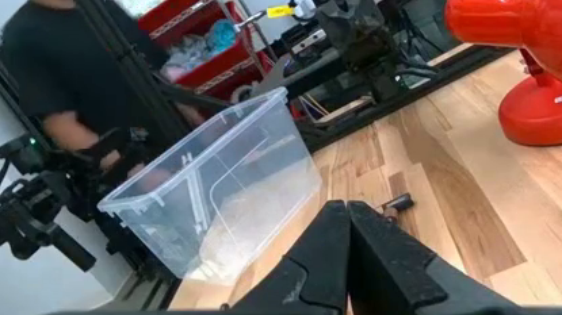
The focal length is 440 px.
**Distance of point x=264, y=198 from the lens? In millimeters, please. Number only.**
579

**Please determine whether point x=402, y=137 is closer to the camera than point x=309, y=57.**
Yep

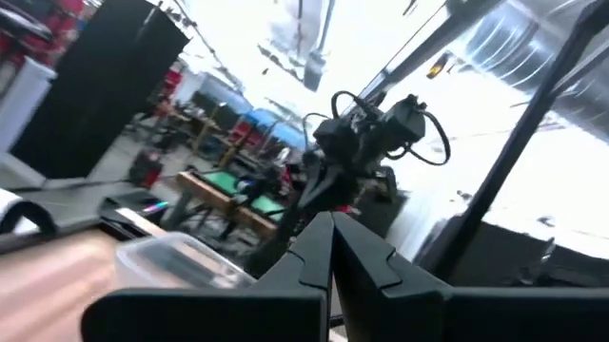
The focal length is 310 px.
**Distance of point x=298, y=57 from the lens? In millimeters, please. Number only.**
4859

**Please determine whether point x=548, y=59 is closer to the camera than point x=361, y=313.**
Nope

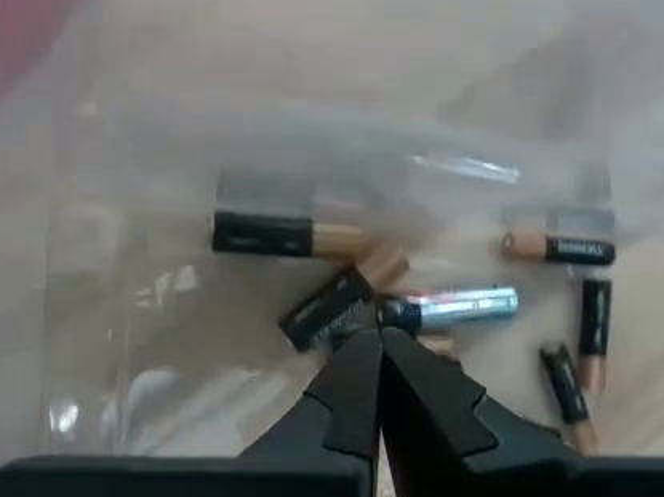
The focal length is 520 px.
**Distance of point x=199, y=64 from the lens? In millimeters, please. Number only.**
185

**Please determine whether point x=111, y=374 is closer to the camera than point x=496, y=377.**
Yep

